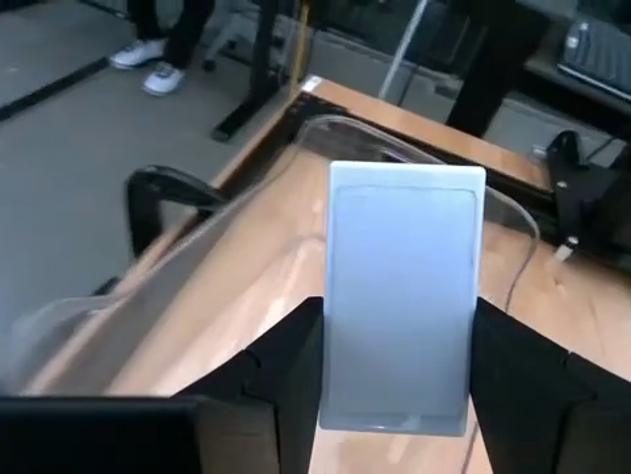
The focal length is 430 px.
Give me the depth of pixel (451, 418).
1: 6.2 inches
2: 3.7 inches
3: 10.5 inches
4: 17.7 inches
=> 2
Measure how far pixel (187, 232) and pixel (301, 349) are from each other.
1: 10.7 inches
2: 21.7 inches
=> 1
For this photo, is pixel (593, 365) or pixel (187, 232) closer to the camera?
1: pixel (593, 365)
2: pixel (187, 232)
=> 1
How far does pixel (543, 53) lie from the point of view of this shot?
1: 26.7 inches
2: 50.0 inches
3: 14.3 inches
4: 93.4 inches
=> 1
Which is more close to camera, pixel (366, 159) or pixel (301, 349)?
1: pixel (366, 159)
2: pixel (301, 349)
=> 2
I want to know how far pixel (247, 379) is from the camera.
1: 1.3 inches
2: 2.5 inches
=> 2
